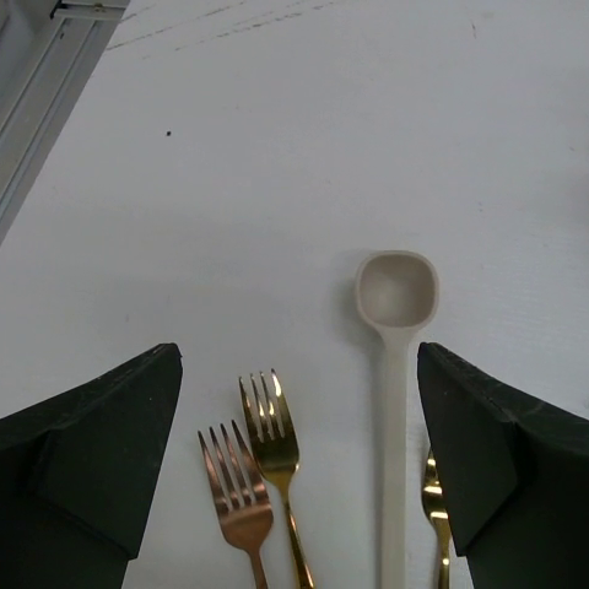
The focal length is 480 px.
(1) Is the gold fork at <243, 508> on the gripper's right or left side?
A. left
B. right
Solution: A
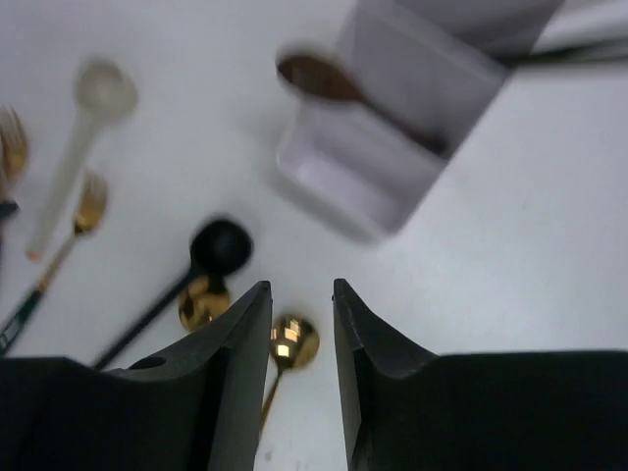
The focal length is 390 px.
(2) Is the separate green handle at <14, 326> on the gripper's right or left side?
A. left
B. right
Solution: A
